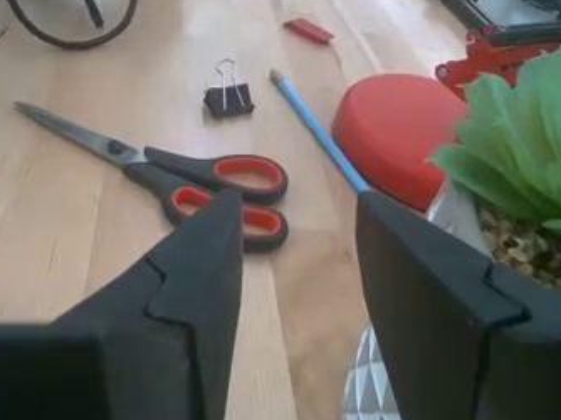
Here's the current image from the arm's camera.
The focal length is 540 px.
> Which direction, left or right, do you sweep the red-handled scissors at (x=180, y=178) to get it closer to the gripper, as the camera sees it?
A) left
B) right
B
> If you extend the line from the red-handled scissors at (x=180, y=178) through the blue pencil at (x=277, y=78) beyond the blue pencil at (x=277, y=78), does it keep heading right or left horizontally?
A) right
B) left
A
